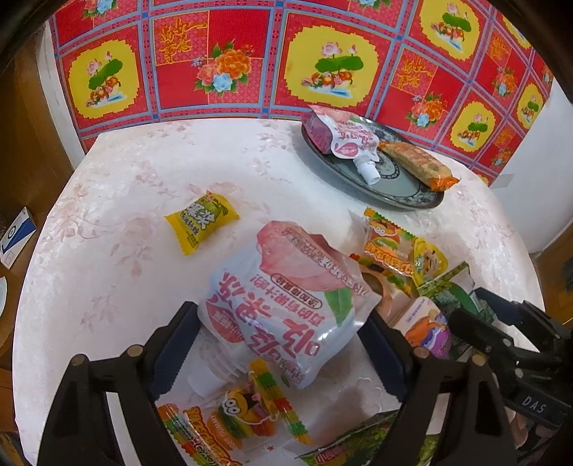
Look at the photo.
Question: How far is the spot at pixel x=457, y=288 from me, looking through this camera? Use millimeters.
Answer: ~121 millimeters.

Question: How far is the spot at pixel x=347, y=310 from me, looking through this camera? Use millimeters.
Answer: ~93 millimeters.

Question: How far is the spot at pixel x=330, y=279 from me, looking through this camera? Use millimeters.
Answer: ~102 millimeters.

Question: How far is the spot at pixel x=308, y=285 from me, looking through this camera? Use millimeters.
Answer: ~100 millimeters.

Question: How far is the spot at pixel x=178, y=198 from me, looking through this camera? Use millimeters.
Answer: ~159 millimeters.

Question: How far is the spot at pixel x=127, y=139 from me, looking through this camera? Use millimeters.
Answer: ~199 millimeters.

